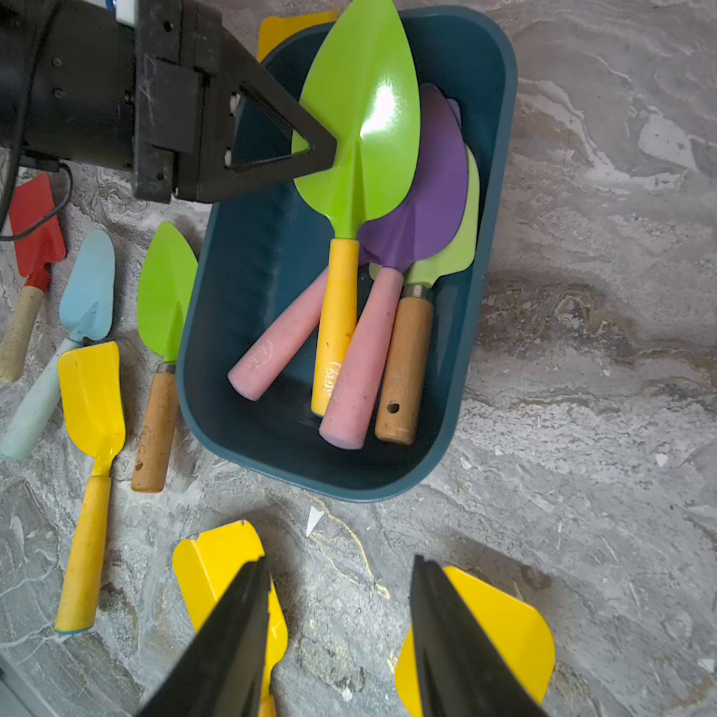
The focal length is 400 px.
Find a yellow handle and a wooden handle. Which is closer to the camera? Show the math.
Yellow handle: pixel (340, 302), depth ~ 23.0 cm
Wooden handle: pixel (5, 369), depth ~ 34.4 cm
Compare the depths: 23.0 < 34.4
Closer: yellow handle
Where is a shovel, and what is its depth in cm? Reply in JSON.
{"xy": [89, 367], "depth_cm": 33.2}
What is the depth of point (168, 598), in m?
0.298
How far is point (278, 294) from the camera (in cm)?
29.1
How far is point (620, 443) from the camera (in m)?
0.212
